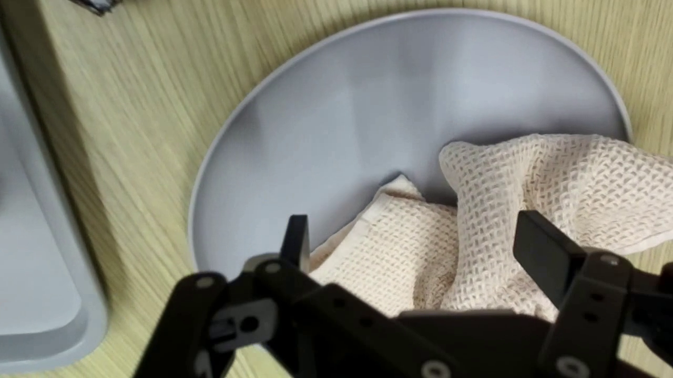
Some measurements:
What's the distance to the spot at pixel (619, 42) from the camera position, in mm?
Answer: Approx. 201 mm
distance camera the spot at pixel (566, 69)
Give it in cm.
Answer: Approx. 19 cm
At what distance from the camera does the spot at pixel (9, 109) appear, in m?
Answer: Approx. 0.17 m
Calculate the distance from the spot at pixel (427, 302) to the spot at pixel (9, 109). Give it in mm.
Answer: Approx. 238 mm
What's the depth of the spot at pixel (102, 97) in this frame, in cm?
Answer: Approx. 18 cm
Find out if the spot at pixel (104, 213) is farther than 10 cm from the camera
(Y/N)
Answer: Y
